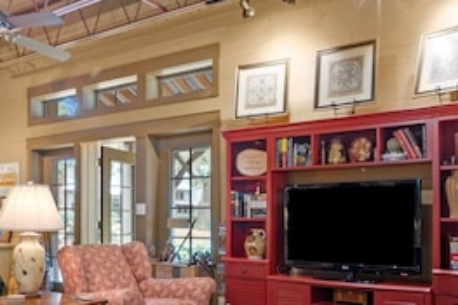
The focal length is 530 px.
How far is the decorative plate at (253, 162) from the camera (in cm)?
482.0
